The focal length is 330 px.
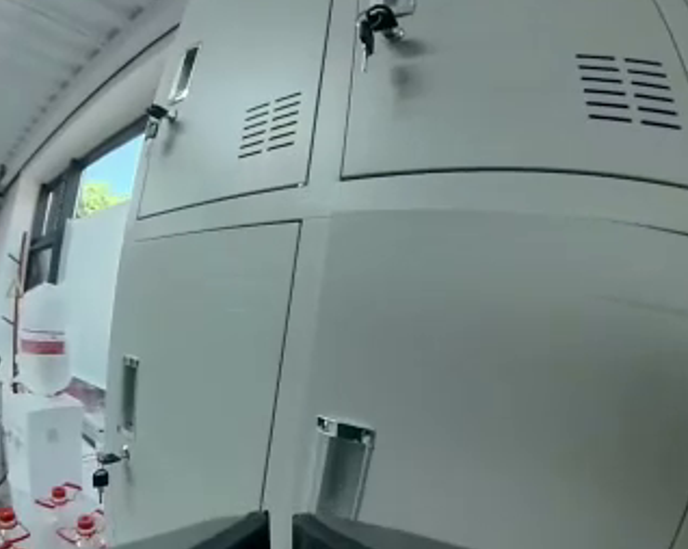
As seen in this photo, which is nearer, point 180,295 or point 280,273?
point 280,273

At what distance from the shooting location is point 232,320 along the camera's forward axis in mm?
284

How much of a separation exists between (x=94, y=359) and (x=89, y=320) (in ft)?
0.993

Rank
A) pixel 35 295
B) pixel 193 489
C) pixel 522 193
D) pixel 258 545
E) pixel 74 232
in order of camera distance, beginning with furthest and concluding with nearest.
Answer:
pixel 74 232, pixel 35 295, pixel 193 489, pixel 522 193, pixel 258 545

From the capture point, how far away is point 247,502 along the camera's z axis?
233 millimetres

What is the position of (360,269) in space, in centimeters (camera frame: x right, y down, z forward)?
(1.2, -0.4, 24.5)

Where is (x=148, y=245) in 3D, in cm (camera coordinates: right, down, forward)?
(-24.1, -4.6, 36.8)

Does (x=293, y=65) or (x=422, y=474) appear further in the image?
(x=293, y=65)

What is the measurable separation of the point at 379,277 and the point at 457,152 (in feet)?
0.349

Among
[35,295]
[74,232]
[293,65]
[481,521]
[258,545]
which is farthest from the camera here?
[74,232]

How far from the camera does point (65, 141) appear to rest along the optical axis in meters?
2.200

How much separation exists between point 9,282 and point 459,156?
4458 mm

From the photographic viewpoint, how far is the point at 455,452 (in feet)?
0.612

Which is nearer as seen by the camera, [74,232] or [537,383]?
[537,383]

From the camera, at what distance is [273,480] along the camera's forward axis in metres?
0.229

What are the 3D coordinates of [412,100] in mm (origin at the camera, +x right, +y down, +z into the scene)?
(57, -140, 261)

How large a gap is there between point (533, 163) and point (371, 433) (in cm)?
21.3

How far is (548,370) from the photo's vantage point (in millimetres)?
180

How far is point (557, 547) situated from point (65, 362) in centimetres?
173.0

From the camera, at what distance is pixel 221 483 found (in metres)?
0.249

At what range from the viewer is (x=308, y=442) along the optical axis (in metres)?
0.226

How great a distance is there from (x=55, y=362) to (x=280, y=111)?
152.7 centimetres

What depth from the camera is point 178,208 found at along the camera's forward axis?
35.6cm
